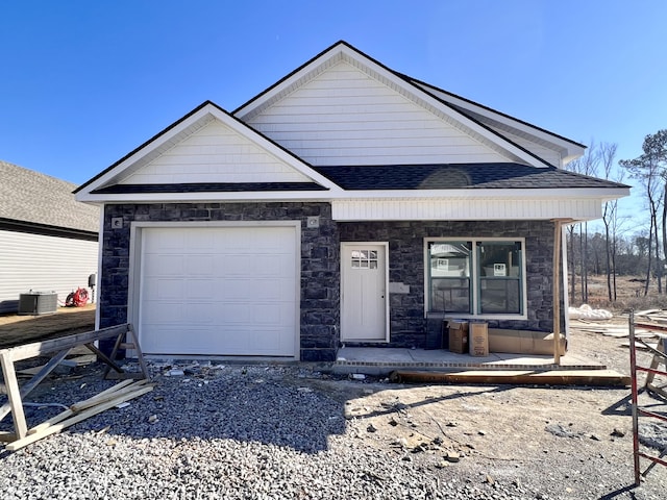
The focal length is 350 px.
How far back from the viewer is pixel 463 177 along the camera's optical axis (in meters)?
6.75

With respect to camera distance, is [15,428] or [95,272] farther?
[95,272]

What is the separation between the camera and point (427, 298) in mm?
7617

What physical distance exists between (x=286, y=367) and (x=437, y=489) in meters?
3.71

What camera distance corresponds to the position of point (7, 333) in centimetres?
902

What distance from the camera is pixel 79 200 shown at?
655cm

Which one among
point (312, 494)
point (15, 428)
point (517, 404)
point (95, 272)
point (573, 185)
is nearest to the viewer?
point (312, 494)

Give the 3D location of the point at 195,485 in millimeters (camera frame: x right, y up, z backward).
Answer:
(-1141, -1950, -2906)

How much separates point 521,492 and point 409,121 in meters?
6.99

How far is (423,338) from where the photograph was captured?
7512mm

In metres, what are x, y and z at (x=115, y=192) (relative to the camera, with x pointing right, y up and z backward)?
(-4.05, 1.07, -6.52)

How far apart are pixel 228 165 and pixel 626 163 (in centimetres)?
2787

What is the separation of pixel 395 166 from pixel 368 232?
1.57m

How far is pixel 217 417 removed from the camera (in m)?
4.21

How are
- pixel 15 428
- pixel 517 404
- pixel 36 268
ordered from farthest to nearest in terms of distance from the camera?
pixel 36 268 > pixel 517 404 > pixel 15 428

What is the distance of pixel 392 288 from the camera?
25.1ft

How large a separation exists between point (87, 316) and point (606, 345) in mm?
15957

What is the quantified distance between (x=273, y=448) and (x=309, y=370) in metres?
2.61

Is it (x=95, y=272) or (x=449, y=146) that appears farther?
(x=95, y=272)

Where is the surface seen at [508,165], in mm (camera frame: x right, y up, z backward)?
(3694, 1797, -7445)

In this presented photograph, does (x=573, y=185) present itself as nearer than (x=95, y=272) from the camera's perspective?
Yes

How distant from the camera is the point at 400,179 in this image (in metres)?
6.82

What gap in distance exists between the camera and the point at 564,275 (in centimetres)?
760
